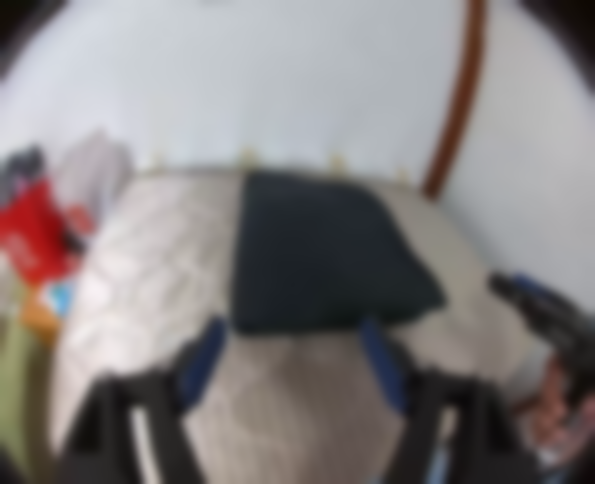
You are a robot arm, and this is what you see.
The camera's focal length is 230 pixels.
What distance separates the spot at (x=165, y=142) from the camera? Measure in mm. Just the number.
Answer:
476
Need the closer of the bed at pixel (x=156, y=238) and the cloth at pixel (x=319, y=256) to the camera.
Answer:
cloth
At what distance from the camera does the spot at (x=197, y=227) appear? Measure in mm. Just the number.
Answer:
367
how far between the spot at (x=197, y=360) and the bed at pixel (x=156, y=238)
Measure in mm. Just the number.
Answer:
331
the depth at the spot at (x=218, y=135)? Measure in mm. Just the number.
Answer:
507
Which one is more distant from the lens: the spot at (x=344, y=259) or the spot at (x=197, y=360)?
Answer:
spot at (x=344, y=259)
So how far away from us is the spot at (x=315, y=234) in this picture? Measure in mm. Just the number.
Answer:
294
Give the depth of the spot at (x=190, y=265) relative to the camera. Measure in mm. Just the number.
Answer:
305
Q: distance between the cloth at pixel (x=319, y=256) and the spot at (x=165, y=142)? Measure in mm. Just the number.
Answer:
511
